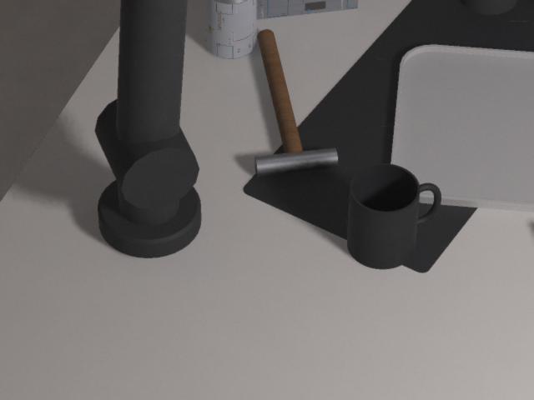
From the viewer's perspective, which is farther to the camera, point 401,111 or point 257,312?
point 401,111

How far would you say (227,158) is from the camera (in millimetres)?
2831

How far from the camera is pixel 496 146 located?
284.6 centimetres

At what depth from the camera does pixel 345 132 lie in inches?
112.93

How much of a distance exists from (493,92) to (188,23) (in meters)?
0.456

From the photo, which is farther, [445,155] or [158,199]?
[445,155]

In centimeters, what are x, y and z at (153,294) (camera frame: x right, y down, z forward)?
(-14.4, 12.1, 265.7)

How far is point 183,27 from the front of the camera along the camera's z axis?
2.490 m

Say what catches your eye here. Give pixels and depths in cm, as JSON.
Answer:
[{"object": "hammer", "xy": [286, 122], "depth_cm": 284.5}]

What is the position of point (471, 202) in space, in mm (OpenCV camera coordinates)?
(271, 4, 2763)

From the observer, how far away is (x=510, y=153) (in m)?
2.836

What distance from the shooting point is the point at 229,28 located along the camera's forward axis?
2.927 m

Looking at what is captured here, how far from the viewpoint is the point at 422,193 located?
278.2 centimetres

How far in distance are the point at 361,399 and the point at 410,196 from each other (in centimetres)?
29.8

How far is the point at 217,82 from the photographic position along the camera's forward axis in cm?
293.9

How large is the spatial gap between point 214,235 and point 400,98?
0.358 meters

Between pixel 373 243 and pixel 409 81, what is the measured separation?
365mm

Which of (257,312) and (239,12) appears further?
(239,12)
